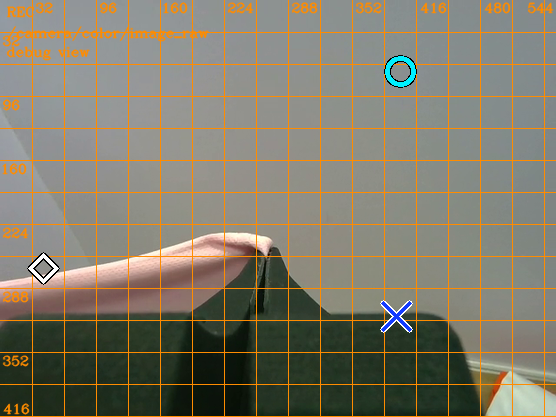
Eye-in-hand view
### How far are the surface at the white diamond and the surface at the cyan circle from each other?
Around 34.0 inches

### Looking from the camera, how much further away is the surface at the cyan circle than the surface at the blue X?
Around 17.2 inches

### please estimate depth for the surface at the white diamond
Around 31.4 inches

